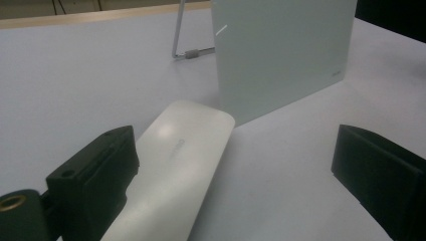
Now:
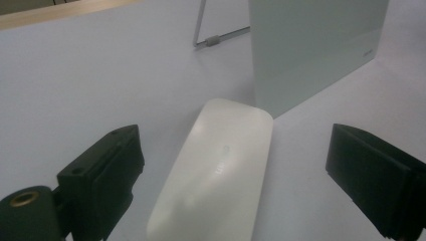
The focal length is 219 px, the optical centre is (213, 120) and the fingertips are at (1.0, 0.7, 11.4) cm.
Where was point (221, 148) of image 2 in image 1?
[176, 142]
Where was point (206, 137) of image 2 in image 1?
[164, 131]
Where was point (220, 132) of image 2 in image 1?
[179, 128]
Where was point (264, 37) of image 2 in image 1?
[229, 43]
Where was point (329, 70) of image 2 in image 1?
[296, 85]
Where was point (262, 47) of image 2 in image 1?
[227, 52]
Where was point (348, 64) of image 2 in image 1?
[316, 82]
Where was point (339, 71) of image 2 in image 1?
[307, 87]
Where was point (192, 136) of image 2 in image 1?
[149, 130]
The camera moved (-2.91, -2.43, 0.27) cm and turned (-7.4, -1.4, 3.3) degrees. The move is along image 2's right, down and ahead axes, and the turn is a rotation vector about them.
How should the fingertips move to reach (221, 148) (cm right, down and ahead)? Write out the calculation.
In image 1: (176, 142)
Lens distortion: small
Without the rotation = (176, 142) rotated by (7.4, 1.4, -3.3) degrees = (182, 116)
Shift in x = 182 - 221 = -39 px
Pixels from centre = 182 - 213 = -31 px
Depth = (focal length · move right - pixels from centre · move ahead) / shift = (219 · (-2.91) - (-31) · 0.27) / (-39) = (-637.29 - (-8.37)) / (-39) = -628.92 / (-39) = 16.1 cm
Right of the camera = (x - centre x) · depth / focal length = (221 - 213) · 16.1 / 219 = 0.6 cm
Down from the camera = (y - centre y) · depth / focal length = (148 - 120) · 16.1 / 219 = 2.1 cm
Offset = (right, down, depth) - fingertips = (0.6, 2.1, 16.1) - (1.0, 0.7, 11.4) = (-0.4, 1.4, 4.7) cm
Is that point where the fingertips would close? no
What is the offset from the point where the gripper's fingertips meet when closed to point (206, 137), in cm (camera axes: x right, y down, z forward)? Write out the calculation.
In image 1: (164, 131)
Lens distortion: small
Without the rotation = (164, 131) rotated by (7.4, 1.4, -3.3) degrees = (169, 105)
Shift in x = 169 - 206 = -37 px
Pixels from centre = 169 - 213 = -44 px
Depth = (focal length · move right - pixels from centre · move ahead) / shift = (219 · (-2.91) - (-44) · 0.27) / (-37) = (-637.29 - (-11.88)) / (-37) = -625.41 / (-37) = 16.9 cm
Right of the camera = (x - centre x) · depth / focal length = (206 - 213) · 16.9 / 219 = -0.5 cm
Down from the camera = (y - centre y) · depth / focal length = (137 - 120) · 16.9 / 219 = 1.3 cm
Offset = (right, down, depth) - fingertips = (-0.5, 1.3, 16.9) - (1.0, 0.7, 11.4) = (-1.5, 0.6, 5.5) cm
Is that point where the fingertips would close? no
